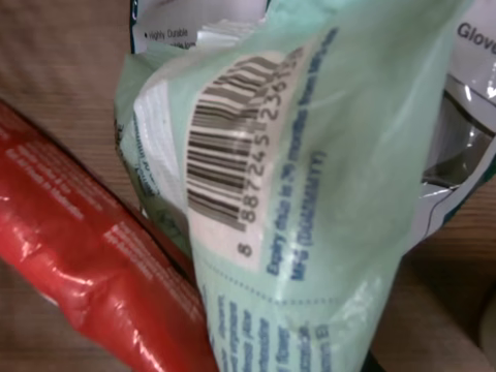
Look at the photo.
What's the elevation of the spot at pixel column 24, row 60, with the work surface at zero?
0.0 centimetres
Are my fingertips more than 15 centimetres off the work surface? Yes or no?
No
